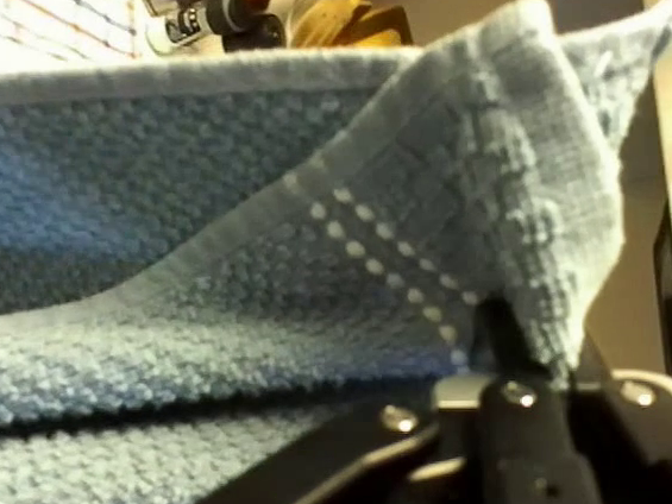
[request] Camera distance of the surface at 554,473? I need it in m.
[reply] 0.100 m.
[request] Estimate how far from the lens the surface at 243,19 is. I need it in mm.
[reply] 1016 mm.
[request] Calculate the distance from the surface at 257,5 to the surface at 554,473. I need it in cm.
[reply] 99.1 cm.
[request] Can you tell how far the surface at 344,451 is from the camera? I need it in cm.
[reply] 11.4 cm.
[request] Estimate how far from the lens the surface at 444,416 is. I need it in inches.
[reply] 5.2 in.
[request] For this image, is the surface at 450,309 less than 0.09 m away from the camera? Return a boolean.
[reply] False
